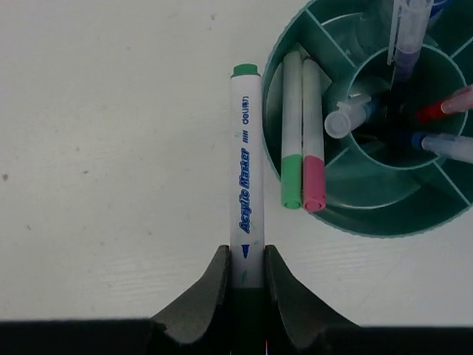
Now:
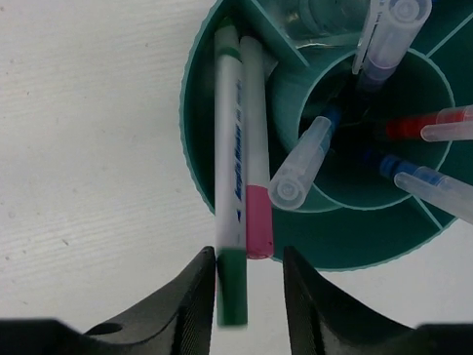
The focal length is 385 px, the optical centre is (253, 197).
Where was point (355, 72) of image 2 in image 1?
[389, 63]
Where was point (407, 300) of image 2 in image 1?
[452, 313]
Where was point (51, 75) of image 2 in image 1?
[156, 95]
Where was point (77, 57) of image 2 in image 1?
[176, 82]
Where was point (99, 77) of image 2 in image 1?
[191, 97]
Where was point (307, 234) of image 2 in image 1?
[354, 219]
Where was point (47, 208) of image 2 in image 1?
[138, 201]
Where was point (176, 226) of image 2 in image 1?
hidden
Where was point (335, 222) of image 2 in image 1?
[379, 214]
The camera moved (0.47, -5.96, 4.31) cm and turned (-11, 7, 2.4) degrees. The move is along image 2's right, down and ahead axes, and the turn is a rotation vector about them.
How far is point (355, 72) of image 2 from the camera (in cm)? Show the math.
Same point in image 1: (389, 63)
Lens distortion: small
Corrected for the turn = (389, 63) rotated by (11, -7, -2.4) degrees = (340, -25)
Shift in y = -25 - 72 = -97 px
Pixels from centre = -25 - 197 = -222 px
Depth = (focal length × move down - pixels from centre × move ahead) / shift = (385 × (-5.96) - (-222) × 4.31) / (-97) = (-2294.6 - (-956.82)) / (-97) = -1337.78 / (-97) = 13.8 cm
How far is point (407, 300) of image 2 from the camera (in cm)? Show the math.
Same point in image 1: (452, 313)
Lens distortion: small
Corrected for the turn = (452, 313) rotated by (11, -7, -2.4) degrees = (393, 225)
Shift in y = 225 - 300 = -75 px
Pixels from centre = 225 - 197 = 28 px
Depth = (focal length × move down - pixels from centre × move ahead) / shift = (385 × (-5.96) - 28 × 4.31) / (-75) = (-2294.6 - 120.68) / (-75) = -2415.28 / (-75) = 32.2 cm
